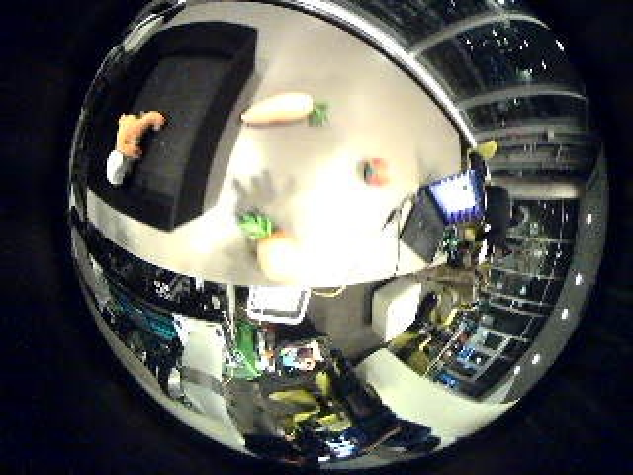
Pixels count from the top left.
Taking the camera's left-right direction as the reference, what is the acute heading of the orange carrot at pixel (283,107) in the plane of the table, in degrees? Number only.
14
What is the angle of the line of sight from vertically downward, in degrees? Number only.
26
